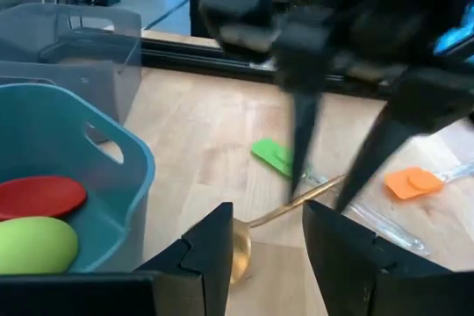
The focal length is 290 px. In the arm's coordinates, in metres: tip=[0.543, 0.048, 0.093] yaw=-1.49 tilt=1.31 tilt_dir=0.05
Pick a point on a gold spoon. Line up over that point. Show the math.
Gold spoon: pixel (241, 253)
Going straight down, the gripper lands: below the picture
Offset right in the picture ≈ 0.000 m
Offset up in the picture ≈ 0.040 m
Picture right, in the arm's axes = (cos(yaw), sin(yaw)) = (cos(-1.49), sin(-1.49)) = (0.081, -0.997)
Picture up, in the arm's axes = (-sin(yaw), cos(yaw)) = (0.997, 0.081)
Move = offset right × picture right + offset up × picture up = 0.000 × (0.081, -0.997) + 0.040 × (0.997, 0.081) = (0.040, 0.003) m
New position = tip + move = (0.543, 0.048) + (0.040, 0.003) = (0.583, 0.051) m
Distance to move = √(0.040² + 0.003²) = 0.040 m
Lined up before the move (within 0.02 m)? 0.040 ≥ 0.02, so no
